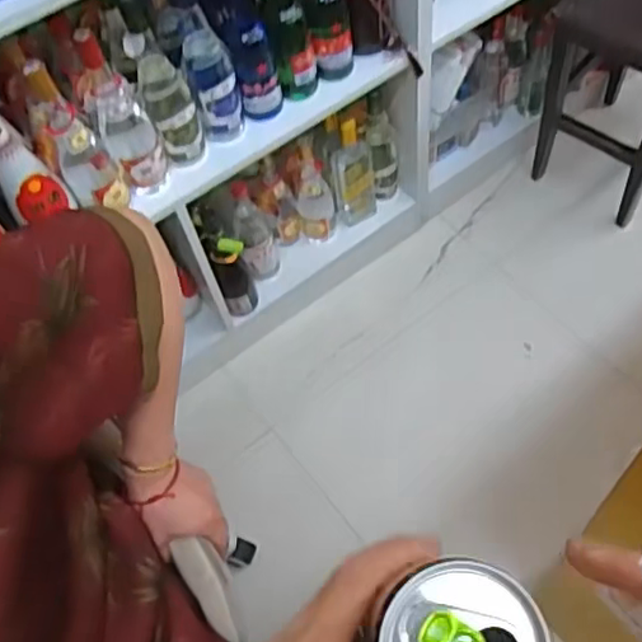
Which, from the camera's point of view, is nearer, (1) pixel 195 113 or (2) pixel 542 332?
(1) pixel 195 113

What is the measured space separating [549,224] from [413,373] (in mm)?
456

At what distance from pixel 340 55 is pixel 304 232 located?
400 mm

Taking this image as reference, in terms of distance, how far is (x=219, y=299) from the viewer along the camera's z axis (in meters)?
1.353

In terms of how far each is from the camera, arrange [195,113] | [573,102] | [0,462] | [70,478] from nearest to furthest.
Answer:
[0,462], [70,478], [195,113], [573,102]

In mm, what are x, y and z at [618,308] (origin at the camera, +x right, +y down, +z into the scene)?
(616, -26, 1498)

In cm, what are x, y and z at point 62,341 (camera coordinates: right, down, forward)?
(-18.5, 1.5, 53.7)

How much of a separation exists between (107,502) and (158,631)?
12.8 centimetres

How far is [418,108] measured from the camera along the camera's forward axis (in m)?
1.332

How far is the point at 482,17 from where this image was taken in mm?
1328

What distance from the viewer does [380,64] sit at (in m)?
1.231

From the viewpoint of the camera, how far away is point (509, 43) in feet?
4.994

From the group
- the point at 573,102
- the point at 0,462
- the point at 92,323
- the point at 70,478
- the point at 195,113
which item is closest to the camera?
the point at 0,462

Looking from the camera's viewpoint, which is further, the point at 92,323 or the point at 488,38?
the point at 488,38

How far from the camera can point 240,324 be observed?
1434 mm

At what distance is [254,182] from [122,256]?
83.3 cm

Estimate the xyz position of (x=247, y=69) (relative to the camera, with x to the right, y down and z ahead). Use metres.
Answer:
(-0.109, -0.375, 1.100)

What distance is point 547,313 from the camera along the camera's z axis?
1.527 metres

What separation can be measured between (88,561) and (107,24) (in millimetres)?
738

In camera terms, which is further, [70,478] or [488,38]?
[488,38]

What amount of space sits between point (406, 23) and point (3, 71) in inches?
24.11

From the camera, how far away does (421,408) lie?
1573 mm

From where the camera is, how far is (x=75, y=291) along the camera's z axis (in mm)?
544
